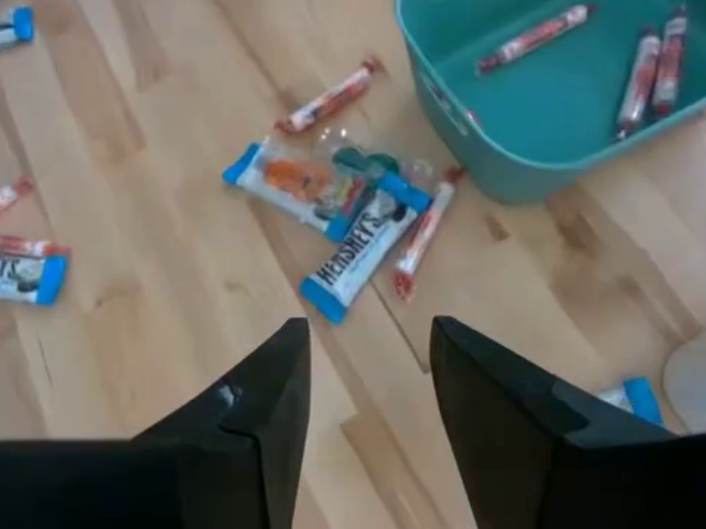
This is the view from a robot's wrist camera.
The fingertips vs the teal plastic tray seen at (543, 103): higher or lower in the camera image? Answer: lower
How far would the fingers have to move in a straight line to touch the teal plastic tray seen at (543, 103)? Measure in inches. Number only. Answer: 10.3
